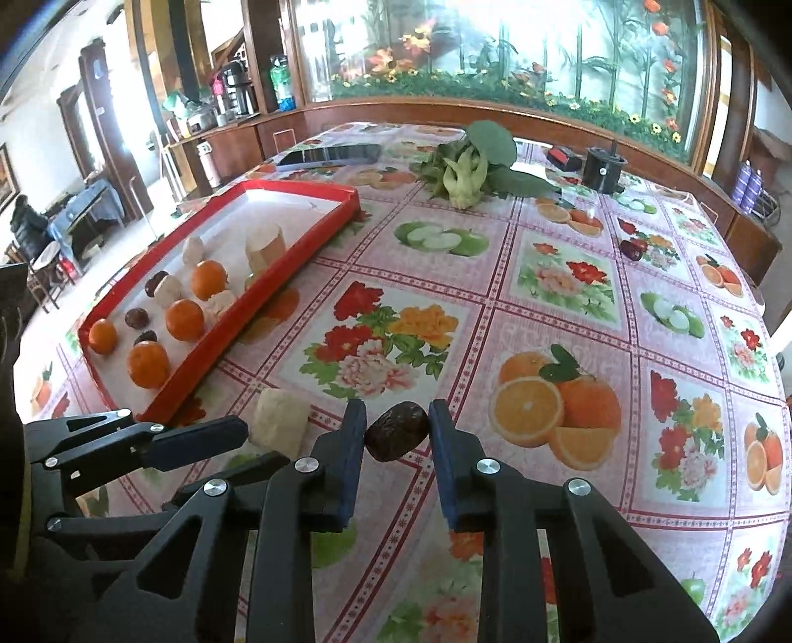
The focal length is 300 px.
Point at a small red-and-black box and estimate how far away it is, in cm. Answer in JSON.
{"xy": [565, 158], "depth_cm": 37.0}
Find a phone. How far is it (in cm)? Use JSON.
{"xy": [328, 156], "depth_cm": 41.8}
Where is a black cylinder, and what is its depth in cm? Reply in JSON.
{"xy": [603, 170], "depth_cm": 31.5}
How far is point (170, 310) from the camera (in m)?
0.19
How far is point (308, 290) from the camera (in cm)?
23.5
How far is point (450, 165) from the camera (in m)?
0.30
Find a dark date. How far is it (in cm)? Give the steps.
Location: (396, 437)
Edge pixels: (369, 453), (425, 411)
Apparent size = √((425 − 369)² + (453 − 411)²) = 70 px
True size ≈ 2.7 cm
Distance = focal length × true size ÷ apparent size = 300 × 2.7 ÷ 70 = 11.6 cm
